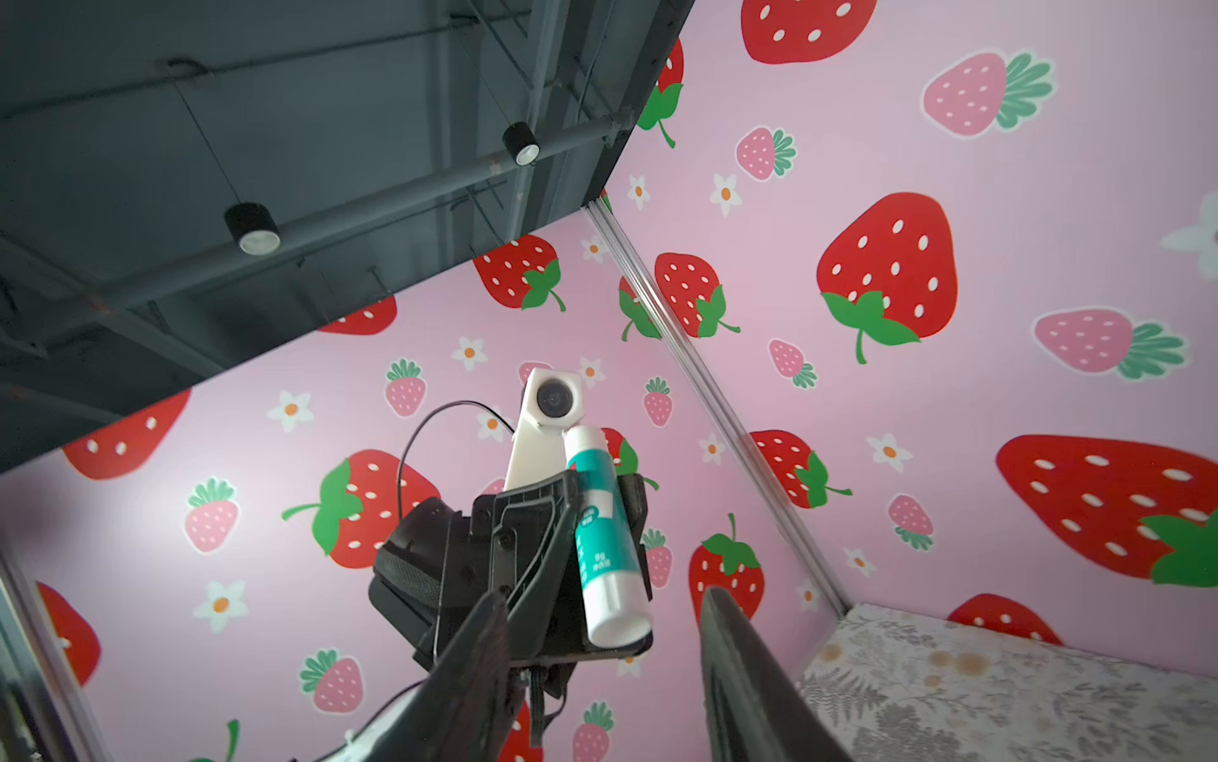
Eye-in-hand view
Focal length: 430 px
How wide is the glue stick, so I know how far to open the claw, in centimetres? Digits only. 2.0
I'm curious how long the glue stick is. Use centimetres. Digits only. 8.1
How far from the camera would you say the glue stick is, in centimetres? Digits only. 13.3
